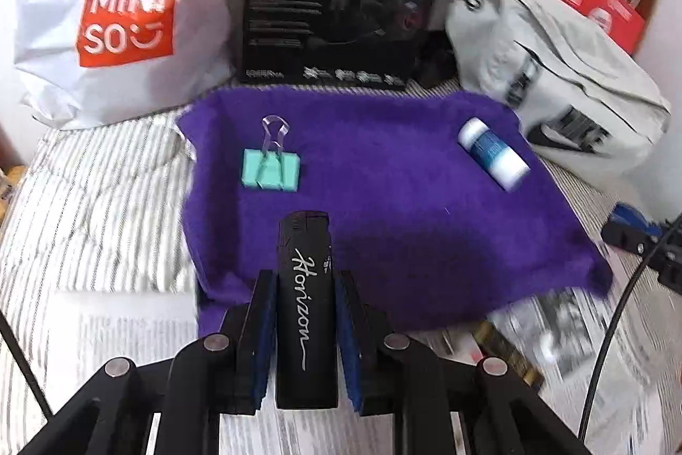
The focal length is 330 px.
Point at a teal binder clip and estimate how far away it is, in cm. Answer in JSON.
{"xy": [269, 169], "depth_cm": 25.0}
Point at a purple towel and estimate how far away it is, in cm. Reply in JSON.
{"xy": [437, 248], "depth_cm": 23.6}
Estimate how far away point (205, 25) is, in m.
0.258
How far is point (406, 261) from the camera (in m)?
0.226
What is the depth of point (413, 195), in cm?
26.8
